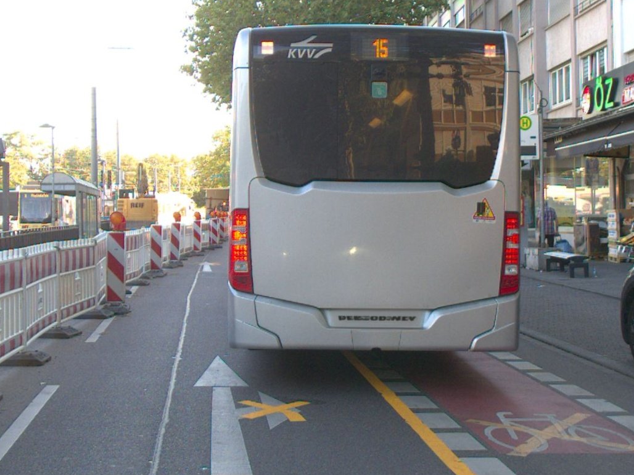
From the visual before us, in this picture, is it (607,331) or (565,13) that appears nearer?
(607,331)

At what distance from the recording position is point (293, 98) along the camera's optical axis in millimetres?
8212

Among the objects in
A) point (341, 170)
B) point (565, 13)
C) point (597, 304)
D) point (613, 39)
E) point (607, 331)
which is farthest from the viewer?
point (565, 13)

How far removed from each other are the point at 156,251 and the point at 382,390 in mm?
15697

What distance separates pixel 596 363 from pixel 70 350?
5652mm

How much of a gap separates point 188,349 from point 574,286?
10305 millimetres

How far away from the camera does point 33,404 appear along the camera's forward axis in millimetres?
7879

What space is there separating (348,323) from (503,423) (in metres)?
1.44

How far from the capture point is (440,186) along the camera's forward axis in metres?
8.23

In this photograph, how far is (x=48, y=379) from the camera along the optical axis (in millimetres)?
9042

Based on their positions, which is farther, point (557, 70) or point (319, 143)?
point (557, 70)

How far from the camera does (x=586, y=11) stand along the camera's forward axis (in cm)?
3078

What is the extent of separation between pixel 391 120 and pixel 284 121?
0.89m

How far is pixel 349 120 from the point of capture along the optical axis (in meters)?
8.20

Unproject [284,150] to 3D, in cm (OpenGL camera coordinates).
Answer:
(-27, 68, -816)

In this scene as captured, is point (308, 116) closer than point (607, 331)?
Yes

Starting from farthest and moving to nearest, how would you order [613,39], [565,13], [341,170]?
[565,13] → [613,39] → [341,170]

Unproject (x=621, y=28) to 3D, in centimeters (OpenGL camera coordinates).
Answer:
(857, 562, -2802)

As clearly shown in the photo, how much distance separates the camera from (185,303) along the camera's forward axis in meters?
16.5

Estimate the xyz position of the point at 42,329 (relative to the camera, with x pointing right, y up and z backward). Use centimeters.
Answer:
(-307, -98, -1112)

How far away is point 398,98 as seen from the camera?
324 inches

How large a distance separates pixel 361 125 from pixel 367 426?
235 cm

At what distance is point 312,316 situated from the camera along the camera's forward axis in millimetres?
8215
